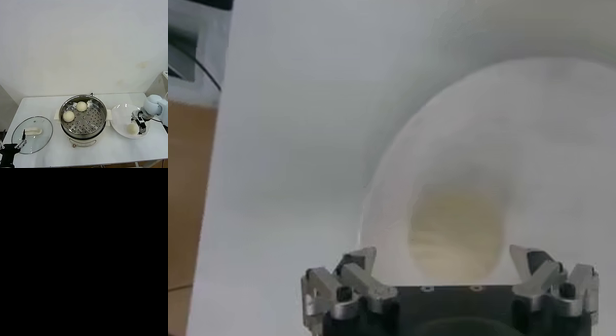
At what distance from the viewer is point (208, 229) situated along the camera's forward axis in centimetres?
29.1

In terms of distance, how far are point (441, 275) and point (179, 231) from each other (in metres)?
1.070

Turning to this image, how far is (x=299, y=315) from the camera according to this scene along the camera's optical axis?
0.292 m

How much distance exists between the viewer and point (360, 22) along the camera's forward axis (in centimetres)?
27.9

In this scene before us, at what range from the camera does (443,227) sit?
0.914ft

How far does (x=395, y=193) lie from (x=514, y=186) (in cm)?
10.1

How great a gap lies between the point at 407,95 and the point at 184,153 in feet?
3.347

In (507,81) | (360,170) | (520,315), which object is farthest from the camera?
(360,170)

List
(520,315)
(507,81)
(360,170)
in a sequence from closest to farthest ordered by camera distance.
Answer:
(520,315)
(507,81)
(360,170)

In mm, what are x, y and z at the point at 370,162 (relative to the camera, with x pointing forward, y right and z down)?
(284, -17, -4)

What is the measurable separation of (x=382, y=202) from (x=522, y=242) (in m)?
0.124

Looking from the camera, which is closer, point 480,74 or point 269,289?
point 480,74

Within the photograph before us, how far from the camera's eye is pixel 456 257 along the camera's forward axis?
0.916ft

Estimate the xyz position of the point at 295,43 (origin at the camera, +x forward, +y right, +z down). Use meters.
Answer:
(0.282, -0.077, -0.099)

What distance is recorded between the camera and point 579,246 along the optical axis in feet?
0.910

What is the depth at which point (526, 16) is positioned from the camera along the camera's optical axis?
0.274 meters

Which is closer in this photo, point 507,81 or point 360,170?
point 507,81

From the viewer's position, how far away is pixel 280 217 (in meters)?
0.289

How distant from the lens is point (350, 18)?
28.0cm

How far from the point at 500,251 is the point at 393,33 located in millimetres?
202

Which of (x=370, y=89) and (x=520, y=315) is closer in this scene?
(x=520, y=315)

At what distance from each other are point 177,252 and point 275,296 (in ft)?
3.249

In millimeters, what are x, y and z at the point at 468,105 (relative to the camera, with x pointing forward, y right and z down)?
(264, 61, -49)
